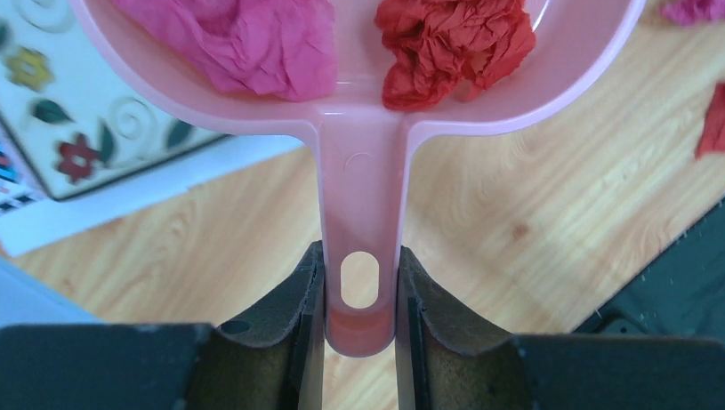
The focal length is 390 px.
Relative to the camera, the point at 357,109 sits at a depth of one hundred five millimetres.
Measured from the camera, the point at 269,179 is three hundred fifty-one millimetres away.
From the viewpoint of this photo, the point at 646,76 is three hundred nine millimetres away.
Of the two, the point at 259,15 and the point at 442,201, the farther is the point at 442,201.
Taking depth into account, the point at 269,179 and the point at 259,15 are two hundred fifty-four millimetres apart.
